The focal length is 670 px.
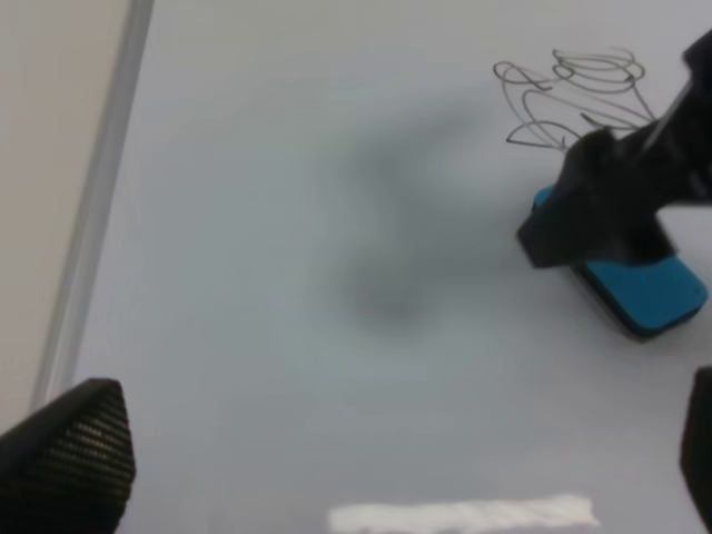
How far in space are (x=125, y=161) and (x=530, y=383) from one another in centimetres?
29.4

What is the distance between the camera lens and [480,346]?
0.366m

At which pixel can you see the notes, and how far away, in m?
[573,94], 0.475 m

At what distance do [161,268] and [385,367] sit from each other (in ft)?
0.485

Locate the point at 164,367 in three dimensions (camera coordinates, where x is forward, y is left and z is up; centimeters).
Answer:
(36.3, 10.2, -5.6)

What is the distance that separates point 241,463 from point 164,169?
21.1 cm

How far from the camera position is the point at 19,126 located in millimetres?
449

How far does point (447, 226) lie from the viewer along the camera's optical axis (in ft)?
1.367

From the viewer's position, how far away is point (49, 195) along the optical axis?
428mm

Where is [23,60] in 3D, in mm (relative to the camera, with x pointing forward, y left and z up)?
(468, 226, 139)

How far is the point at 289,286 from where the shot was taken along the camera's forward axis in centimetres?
39.3

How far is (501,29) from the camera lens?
1.692ft

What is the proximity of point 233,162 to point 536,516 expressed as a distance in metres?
0.281

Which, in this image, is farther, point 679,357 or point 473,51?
point 473,51

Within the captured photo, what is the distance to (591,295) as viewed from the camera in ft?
1.256

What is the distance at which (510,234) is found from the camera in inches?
16.28

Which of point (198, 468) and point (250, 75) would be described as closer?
point (198, 468)

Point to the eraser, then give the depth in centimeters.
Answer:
[651,290], 37.5 centimeters
